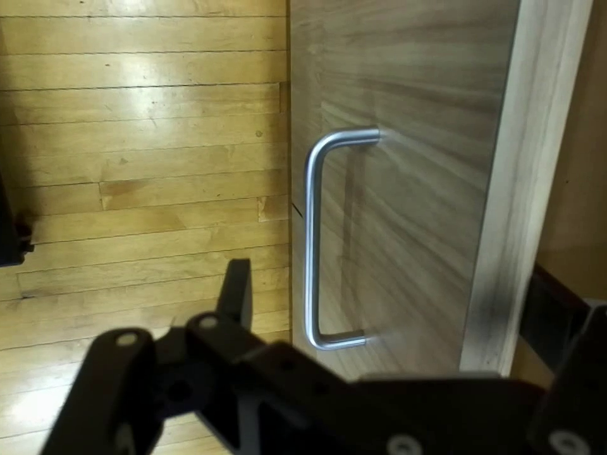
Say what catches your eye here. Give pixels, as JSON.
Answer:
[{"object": "metal handle", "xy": [313, 241]}]

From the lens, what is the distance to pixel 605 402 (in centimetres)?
8.3

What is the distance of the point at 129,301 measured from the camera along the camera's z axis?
0.979 m

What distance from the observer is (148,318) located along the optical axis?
101.1 centimetres

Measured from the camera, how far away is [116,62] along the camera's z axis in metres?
0.804

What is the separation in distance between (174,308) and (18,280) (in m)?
0.310

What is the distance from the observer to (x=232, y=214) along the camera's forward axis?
97.1 cm

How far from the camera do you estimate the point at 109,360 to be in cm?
10.0

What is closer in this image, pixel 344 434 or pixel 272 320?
pixel 344 434

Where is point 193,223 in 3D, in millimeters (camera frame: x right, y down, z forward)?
(-229, -9, 954)

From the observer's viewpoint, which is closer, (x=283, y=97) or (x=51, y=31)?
(x=51, y=31)

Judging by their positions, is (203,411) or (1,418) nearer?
(203,411)

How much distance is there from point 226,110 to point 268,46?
14.3 centimetres

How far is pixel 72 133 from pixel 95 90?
89mm

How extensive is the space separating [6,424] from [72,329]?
11.05 inches

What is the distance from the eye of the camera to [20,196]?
84.0 cm

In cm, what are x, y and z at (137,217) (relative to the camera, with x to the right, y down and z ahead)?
(-33.2, -2.1, 91.6)

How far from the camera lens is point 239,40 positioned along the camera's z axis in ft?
2.776
